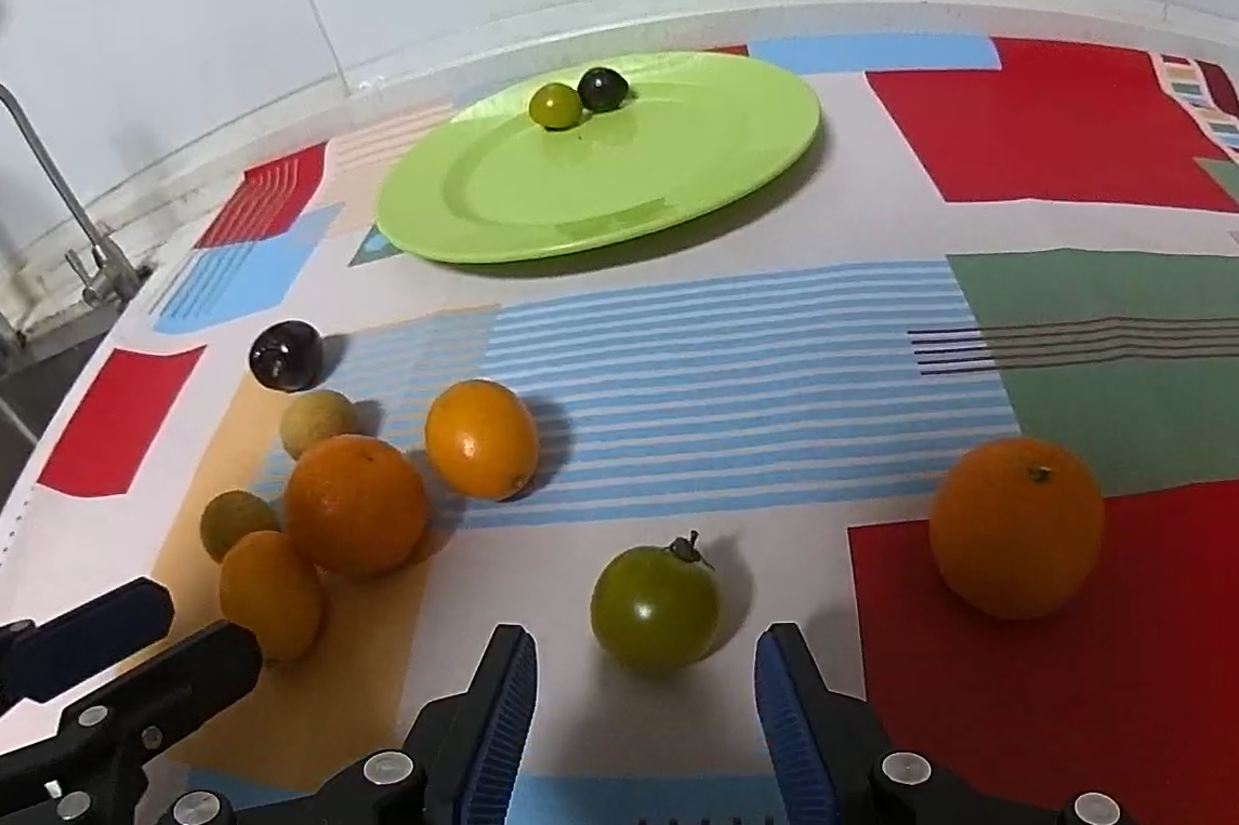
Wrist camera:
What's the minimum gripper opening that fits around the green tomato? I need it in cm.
2.9
